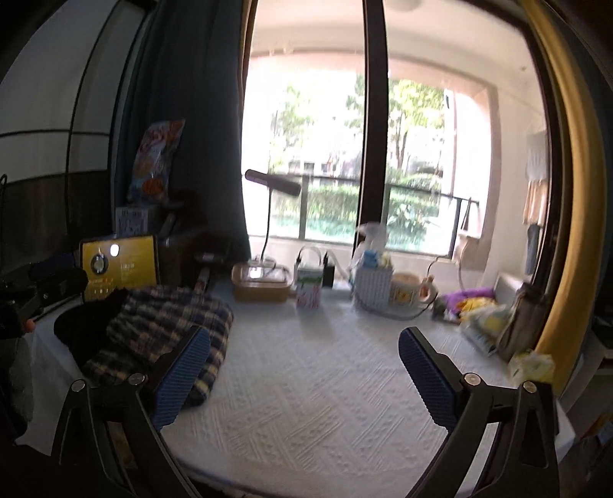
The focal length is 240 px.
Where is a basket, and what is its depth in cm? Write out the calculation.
Location: (371, 282)
Endpoints: (353, 287), (390, 287)
Size in the image = 390 − 353 = 37 px
Real size ≈ 9.8 cm
Depth = focal length × real size ÷ size in the image = 240 × 9.8 ÷ 37 = 63.6 cm
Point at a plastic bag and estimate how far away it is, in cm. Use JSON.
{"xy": [160, 139], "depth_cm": 57.9}
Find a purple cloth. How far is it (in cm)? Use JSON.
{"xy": [454, 298], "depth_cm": 60.2}
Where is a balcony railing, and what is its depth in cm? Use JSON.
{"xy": [422, 218], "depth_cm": 204.1}
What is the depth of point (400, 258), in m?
2.13
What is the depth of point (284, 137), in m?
1.79
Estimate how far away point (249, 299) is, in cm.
60.0
